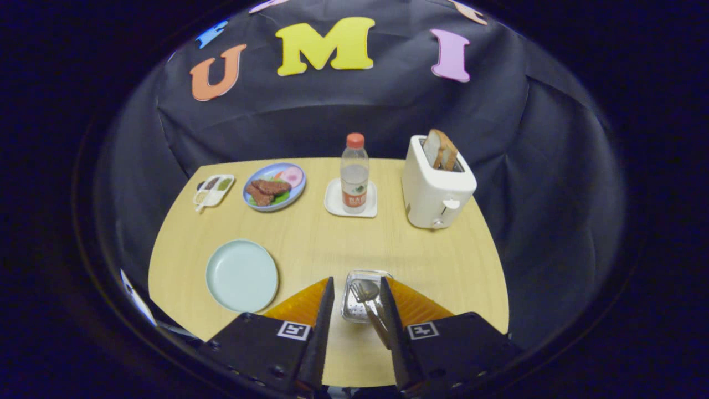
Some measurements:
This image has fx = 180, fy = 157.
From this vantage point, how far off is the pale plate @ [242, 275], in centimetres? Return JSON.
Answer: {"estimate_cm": 31.8}
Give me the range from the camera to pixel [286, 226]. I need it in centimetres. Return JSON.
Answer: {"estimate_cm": 43.6}
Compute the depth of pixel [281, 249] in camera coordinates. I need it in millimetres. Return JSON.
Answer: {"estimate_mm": 389}
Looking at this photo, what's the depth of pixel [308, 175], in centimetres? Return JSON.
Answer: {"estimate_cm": 57.5}
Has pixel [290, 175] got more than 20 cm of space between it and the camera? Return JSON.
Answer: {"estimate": true}
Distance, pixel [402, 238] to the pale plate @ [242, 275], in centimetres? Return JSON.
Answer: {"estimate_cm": 40.3}
